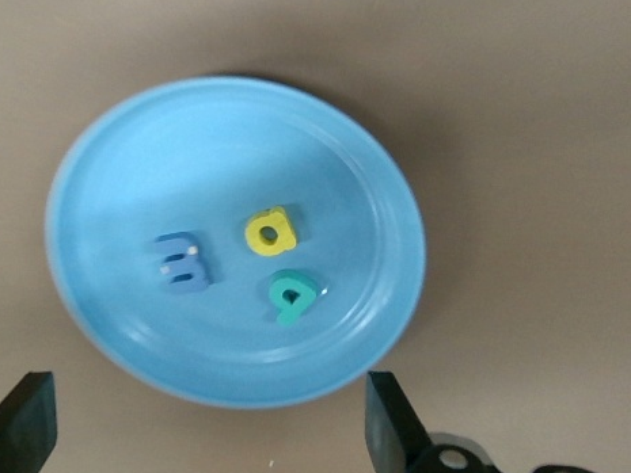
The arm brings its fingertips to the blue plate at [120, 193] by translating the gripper 57mm left, 47mm up and 122mm forward.
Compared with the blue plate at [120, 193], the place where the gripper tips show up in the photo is lower.
